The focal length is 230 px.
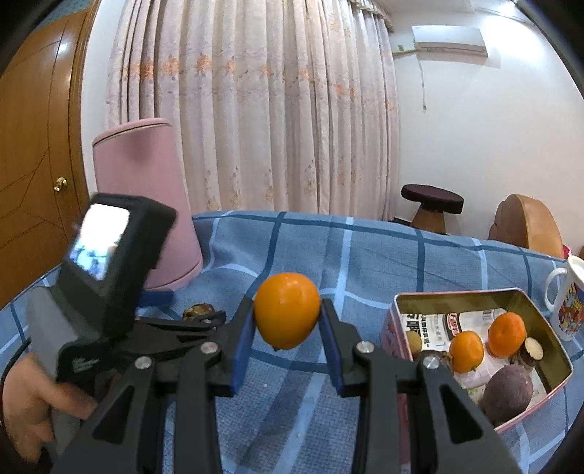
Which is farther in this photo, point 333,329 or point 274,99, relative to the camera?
point 274,99

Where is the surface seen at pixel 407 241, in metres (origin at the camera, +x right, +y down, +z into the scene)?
(0.164, -0.011, 0.270)

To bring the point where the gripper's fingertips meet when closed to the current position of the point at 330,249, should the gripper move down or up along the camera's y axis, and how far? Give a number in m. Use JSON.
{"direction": "up", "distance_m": 0.037}

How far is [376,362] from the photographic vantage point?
0.065 metres

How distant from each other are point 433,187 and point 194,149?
6.936 ft

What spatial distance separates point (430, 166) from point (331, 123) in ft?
4.524

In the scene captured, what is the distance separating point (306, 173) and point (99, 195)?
1.276 meters

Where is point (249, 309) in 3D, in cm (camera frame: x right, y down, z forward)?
(-1.8, 2.9, 10.6)

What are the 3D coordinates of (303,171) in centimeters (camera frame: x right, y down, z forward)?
(11.0, -47.1, 129.6)

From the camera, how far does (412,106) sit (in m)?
1.744

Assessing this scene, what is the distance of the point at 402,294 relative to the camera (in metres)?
0.185

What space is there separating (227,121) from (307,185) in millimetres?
616

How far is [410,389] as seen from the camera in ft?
0.197

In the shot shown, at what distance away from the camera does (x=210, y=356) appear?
0.070 m

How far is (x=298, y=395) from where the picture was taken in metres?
0.144

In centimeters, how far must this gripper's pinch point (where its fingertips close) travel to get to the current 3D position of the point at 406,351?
9.3

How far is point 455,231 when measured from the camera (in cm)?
192.6

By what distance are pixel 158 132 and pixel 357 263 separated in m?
0.300

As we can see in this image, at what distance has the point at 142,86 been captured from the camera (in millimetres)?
598

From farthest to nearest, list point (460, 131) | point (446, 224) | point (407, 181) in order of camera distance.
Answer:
1. point (407, 181)
2. point (446, 224)
3. point (460, 131)

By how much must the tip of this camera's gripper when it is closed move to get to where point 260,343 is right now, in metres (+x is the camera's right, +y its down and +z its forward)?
(-0.025, 0.054, 0.074)

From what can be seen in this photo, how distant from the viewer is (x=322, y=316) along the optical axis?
104 millimetres

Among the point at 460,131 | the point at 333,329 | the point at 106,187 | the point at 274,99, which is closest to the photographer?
the point at 333,329

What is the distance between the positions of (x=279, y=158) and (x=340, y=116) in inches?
25.63

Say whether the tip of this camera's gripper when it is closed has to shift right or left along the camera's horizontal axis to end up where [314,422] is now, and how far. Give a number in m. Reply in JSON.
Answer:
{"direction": "right", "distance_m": 0.019}

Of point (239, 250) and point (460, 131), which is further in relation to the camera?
point (460, 131)

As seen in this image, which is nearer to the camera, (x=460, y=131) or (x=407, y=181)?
(x=460, y=131)
